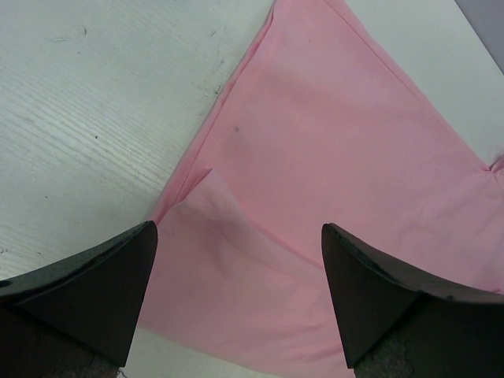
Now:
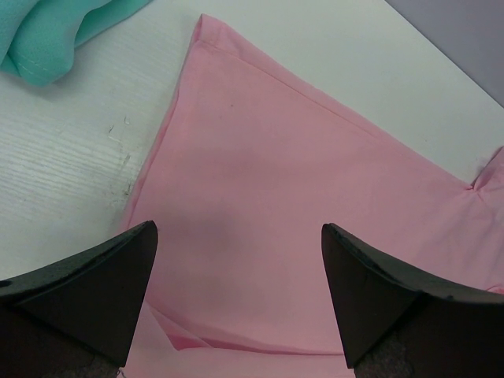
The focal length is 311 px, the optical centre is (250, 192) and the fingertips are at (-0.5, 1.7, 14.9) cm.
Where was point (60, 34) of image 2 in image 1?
out of view
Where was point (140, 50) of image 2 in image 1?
out of view
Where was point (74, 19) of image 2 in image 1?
out of view
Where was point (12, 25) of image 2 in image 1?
out of view
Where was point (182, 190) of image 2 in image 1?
[260, 101]
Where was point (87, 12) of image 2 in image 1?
out of view
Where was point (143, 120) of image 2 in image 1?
[239, 34]
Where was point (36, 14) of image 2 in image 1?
out of view
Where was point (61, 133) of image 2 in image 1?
[173, 28]
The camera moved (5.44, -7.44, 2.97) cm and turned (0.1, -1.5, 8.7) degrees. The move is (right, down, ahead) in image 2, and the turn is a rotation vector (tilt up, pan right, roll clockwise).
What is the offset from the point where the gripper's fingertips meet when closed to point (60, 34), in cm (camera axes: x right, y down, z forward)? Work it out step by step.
Same point in image 1: out of view, so can't triangulate
Estimated depth ~ 16.3 cm
Right of the camera ~ -10.1 cm
Down from the camera ~ -8.4 cm
Offset = (right, down, depth) - fingertips = (-10.1, -8.4, 16.3) - (-0.5, 1.7, 14.9) = (-9.6, -10.1, 1.4) cm
Is that point where the fingertips would close? no
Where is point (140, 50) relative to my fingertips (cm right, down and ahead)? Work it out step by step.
Same point in image 1: out of view, so can't triangulate
Estimated depth ~ 21.9 cm
Right of the camera = (x - centre x) * depth / focal length = (140 - 250) * 21.9 / 311 = -7.7 cm
Down from the camera = (y - centre y) * depth / focal length = (50 - 192) * 21.9 / 311 = -10.0 cm
Offset = (right, down, depth) - fingertips = (-7.7, -10.0, 21.9) - (-0.5, 1.7, 14.9) = (-7.2, -11.7, 7.0) cm
Is that point where the fingertips would close? no
